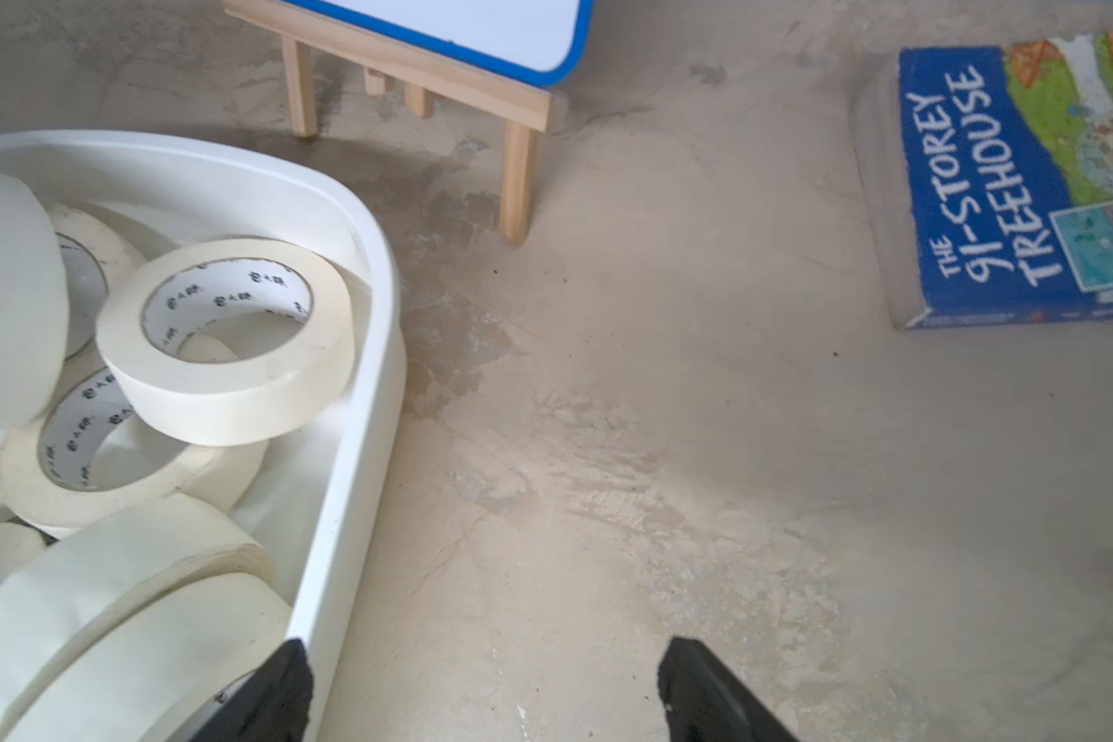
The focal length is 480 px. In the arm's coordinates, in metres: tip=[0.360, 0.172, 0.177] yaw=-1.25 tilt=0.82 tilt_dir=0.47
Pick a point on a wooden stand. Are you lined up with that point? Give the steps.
Wooden stand: pixel (433, 75)
Going straight down, the gripper lands at: (540, 616)
Error right in the picture ≈ -0.040 m
Error up in the picture ≈ 0.236 m
Picture right, in the arm's axes = (cos(yaw), sin(yaw)) = (cos(-1.25), sin(-1.25)) = (0.315, -0.949)
Picture up, in the arm's axes = (-sin(yaw), cos(yaw)) = (0.949, 0.315)
Move = error right × picture right + error up × picture up = -0.040 × (0.315, -0.949) + 0.236 × (0.949, 0.315) = (0.211, 0.112) m
Target = tip + move = (0.360, 0.172) + (0.211, 0.112) = (0.571, 0.284) m
Distance to move = √(0.211² + 0.112²) = 0.239 m
Lined up (within 0.02 m)? 0.239 ≥ 0.02, so no
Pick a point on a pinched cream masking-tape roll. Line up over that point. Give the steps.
Pinched cream masking-tape roll: pixel (172, 541)
Going straight down, the gripper lands at: (540, 616)
Error right in the picture ≈ -0.140 m
Error up in the picture ≈ 0.029 m
Picture right, in the arm's axes = (cos(yaw), sin(yaw)) = (cos(-1.25), sin(-1.25)) = (0.315, -0.949)
Picture up, in the arm's axes = (-sin(yaw), cos(yaw)) = (0.949, 0.315)
Move = error right × picture right + error up × picture up = -0.140 × (0.315, -0.949) + 0.029 × (0.949, 0.315) = (-0.017, 0.142) m
Target = tip + move = (0.360, 0.172) + (-0.017, 0.142) = (0.343, 0.314) m
Distance to move = √((-0.017)² + 0.142²) = 0.143 m
Already lined up (within 0.02 m)? 0.143 ≥ 0.02, so no
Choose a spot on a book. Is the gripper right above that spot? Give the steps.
Book: pixel (1018, 146)
Going straight down, the gripper lands at: (540, 616)
Error right in the picture ≈ 0.244 m
Error up in the picture ≈ 0.205 m
Picture right, in the arm's axes = (cos(yaw), sin(yaw)) = (cos(-1.25), sin(-1.25)) = (0.315, -0.949)
Picture up, in the arm's axes = (-sin(yaw), cos(yaw)) = (0.949, 0.315)
Move = error right × picture right + error up × picture up = 0.244 × (0.315, -0.949) + 0.205 × (0.949, 0.315) = (0.271, -0.167) m
Target = tip + move = (0.360, 0.172) + (0.271, -0.167) = (0.631, 0.005) m
Distance to move = √(0.271² + (-0.167)²) = 0.318 m
Lined up (within 0.02 m)? 0.318 ≥ 0.02, so no
